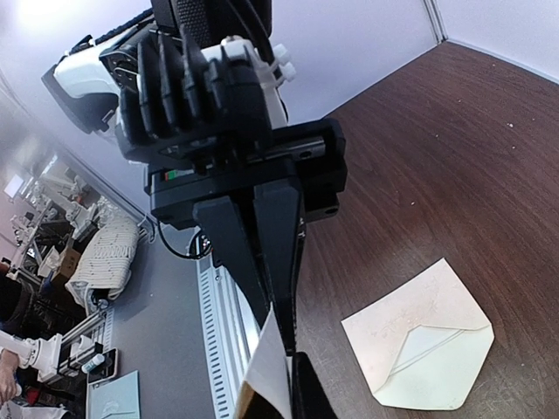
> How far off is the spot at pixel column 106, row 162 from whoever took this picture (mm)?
673 mm
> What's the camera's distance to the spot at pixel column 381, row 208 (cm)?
45.3 cm
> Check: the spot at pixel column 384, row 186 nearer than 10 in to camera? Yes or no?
no
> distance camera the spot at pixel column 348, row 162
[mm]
557 mm
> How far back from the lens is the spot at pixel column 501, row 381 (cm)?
22.0 cm
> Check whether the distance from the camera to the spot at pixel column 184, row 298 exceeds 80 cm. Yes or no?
no
